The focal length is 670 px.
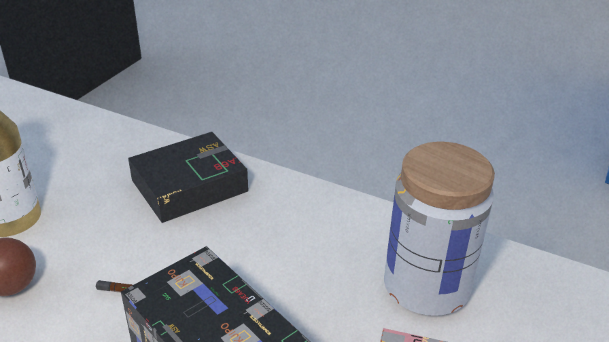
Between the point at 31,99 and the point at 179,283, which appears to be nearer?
the point at 179,283

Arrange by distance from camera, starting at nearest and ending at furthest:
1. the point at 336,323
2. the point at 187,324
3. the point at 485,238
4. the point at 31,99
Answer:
the point at 187,324 < the point at 336,323 < the point at 485,238 < the point at 31,99

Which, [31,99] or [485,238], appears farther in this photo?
[31,99]

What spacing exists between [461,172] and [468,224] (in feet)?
0.116

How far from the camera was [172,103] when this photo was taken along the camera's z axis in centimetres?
193.7

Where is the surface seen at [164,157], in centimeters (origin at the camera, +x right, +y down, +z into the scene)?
(-12.8, -1.3, 61.7)

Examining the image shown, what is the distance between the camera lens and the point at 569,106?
196.1 centimetres

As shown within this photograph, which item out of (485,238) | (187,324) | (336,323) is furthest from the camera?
(485,238)

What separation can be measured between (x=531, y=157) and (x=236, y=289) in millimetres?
1473

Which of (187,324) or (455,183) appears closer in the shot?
(187,324)

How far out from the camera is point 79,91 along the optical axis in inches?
76.13

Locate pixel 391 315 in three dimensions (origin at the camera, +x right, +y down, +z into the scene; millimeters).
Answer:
(65, 109, 506)

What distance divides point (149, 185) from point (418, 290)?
9.81 inches

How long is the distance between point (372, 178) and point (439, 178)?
1.225 meters

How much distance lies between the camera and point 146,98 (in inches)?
76.99

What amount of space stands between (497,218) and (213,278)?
1.230 meters

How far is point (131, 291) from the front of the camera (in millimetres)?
424

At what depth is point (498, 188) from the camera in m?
1.644

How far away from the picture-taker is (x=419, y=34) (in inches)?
91.84

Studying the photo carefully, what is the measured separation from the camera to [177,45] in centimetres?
223.7

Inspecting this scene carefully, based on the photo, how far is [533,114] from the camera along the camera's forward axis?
1924 millimetres

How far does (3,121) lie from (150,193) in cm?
13.1

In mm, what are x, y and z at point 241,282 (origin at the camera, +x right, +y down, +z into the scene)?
(-40, 72, 432)
